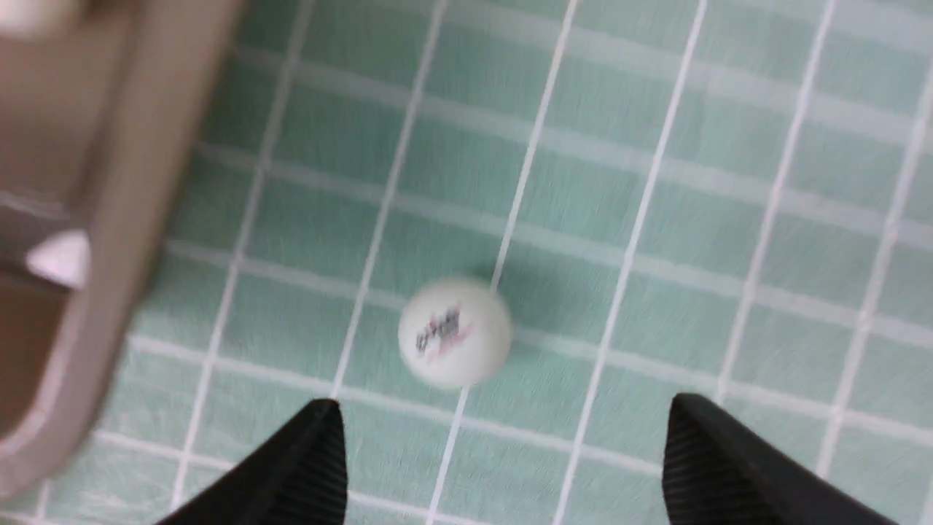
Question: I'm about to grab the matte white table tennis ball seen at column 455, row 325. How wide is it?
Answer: Approximately 3.9 cm

